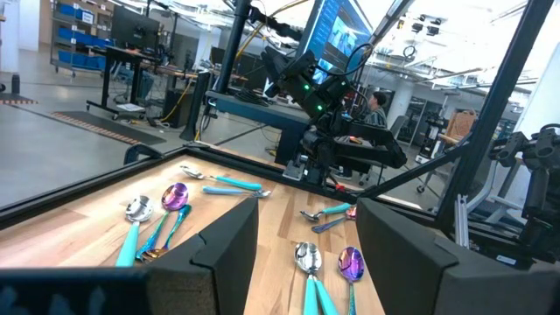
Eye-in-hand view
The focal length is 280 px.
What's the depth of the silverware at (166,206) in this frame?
0.490 m.
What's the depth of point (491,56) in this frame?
4.309 m.
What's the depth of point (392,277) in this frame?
0.079 m.
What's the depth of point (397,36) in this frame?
4.796 m.
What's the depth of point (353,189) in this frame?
0.819 m.
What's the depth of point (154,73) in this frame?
4.367 m.
